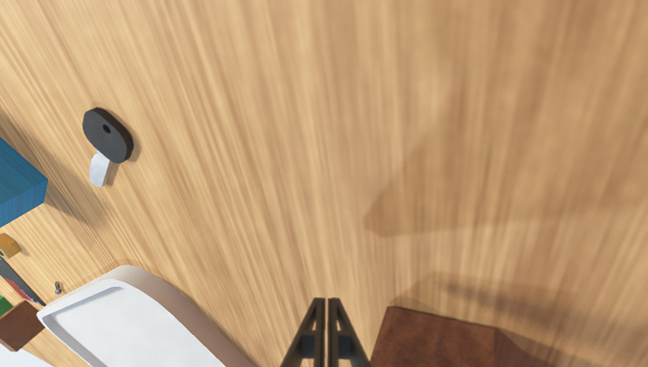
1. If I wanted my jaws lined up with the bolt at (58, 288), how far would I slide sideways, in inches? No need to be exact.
9 to the left
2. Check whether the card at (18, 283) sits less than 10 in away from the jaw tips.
No.
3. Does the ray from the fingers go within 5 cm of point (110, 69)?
No.
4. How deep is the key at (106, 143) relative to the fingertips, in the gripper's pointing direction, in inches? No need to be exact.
2
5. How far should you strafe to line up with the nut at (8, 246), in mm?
255 to the left
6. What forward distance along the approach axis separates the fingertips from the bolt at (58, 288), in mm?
136
